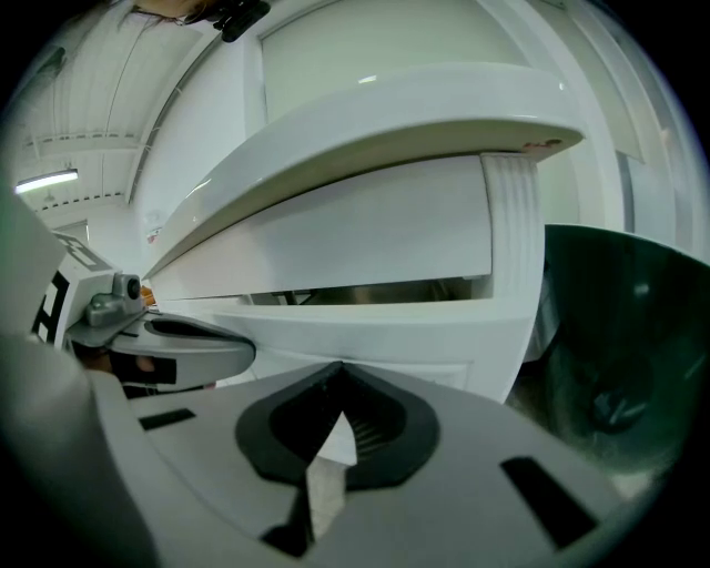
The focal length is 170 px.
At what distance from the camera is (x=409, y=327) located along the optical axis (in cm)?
9.8

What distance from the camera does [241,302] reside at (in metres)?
0.208

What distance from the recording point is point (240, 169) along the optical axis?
0.321 feet

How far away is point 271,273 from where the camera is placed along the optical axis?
0.546 feet

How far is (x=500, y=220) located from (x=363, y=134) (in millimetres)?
106

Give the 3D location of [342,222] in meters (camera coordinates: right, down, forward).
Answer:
(-0.007, -0.048, 0.127)

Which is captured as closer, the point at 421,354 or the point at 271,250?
the point at 421,354

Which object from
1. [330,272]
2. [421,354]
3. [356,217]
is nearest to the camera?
[421,354]

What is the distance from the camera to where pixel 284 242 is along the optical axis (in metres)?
0.148

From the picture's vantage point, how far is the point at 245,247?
166mm

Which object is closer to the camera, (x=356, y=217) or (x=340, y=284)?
(x=356, y=217)

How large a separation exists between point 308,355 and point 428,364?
0.294 ft

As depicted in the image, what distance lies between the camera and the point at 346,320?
10.9 cm

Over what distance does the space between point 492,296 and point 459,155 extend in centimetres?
10.7

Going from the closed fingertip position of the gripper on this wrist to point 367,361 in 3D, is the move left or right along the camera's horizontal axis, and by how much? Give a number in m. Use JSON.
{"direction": "right", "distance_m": 0.019}

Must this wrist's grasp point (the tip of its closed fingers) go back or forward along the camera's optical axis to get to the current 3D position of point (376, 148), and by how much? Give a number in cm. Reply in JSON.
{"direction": "back", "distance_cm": 2.6}

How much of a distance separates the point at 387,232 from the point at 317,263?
0.215 feet

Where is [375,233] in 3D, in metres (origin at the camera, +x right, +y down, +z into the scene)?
(0.018, -0.038, 0.123)

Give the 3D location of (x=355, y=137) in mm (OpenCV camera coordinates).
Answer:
(2, -78, 72)

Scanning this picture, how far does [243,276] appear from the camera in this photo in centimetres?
18.2

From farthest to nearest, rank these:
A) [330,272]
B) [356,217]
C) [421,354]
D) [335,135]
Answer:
[330,272], [356,217], [421,354], [335,135]

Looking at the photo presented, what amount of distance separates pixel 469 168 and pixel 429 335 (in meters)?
0.116

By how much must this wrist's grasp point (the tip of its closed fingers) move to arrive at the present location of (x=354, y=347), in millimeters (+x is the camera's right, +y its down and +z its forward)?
(9, -8, 5)

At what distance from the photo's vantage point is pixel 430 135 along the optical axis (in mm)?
68

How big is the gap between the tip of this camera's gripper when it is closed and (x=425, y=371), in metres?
0.058

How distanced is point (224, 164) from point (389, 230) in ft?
0.476
